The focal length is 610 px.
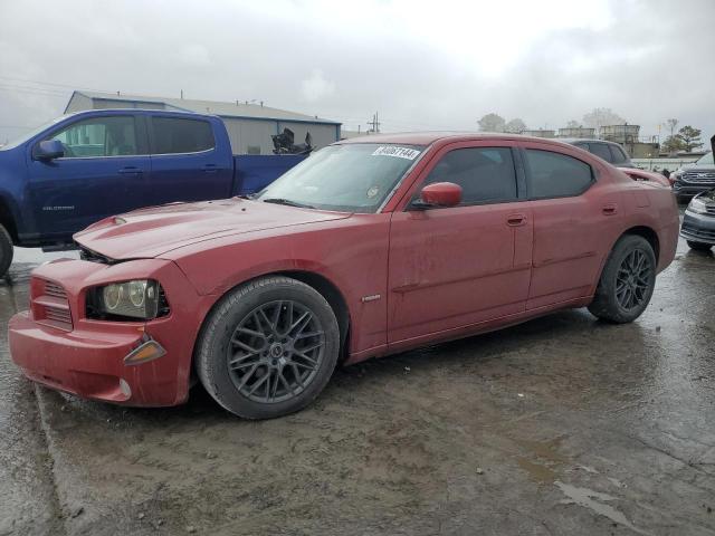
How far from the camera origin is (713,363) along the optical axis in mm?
4035

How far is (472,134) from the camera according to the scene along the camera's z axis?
4074 millimetres

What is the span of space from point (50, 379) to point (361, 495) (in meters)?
1.63

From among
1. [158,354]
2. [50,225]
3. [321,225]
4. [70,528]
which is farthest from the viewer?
[50,225]

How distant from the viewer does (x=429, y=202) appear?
345 cm

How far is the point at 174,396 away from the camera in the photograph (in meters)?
2.86

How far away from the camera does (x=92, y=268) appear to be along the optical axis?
9.82 ft

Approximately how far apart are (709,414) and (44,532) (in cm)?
317

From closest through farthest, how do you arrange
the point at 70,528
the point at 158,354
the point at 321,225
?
the point at 70,528 < the point at 158,354 < the point at 321,225

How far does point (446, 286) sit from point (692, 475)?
1576mm

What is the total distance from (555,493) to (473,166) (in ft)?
7.09

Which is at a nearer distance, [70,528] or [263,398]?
[70,528]

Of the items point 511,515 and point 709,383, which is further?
point 709,383

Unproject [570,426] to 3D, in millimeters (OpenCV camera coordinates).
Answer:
(1067, 792, 3061)

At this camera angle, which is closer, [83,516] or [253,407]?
[83,516]

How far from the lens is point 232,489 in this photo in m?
2.45

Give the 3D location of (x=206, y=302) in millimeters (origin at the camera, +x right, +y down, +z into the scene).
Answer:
(-703, 158, 2834)

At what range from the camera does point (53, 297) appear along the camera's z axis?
10.1 ft

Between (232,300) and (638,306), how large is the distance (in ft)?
11.5

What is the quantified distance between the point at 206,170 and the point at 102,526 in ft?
17.7

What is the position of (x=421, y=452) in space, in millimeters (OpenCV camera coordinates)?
(291, 837, 2766)

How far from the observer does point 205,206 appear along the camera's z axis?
3.98 m

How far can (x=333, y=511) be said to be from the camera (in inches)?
91.0
